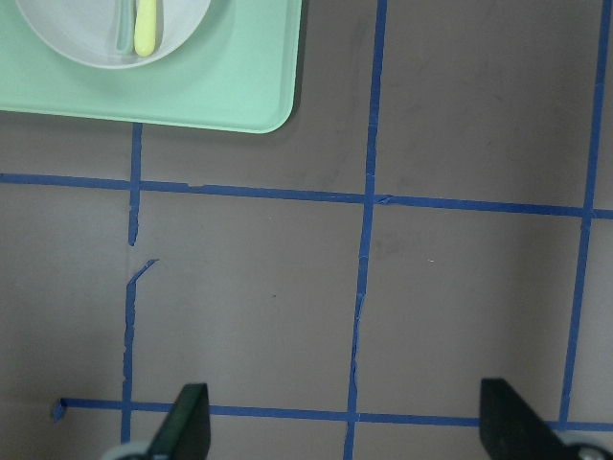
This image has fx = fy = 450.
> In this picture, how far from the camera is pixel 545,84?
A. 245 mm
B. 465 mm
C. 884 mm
B.
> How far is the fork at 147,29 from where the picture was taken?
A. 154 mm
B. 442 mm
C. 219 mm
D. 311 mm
B.
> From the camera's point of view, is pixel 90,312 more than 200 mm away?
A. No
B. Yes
B.
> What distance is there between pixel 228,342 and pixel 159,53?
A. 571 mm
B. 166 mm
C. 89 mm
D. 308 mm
D.
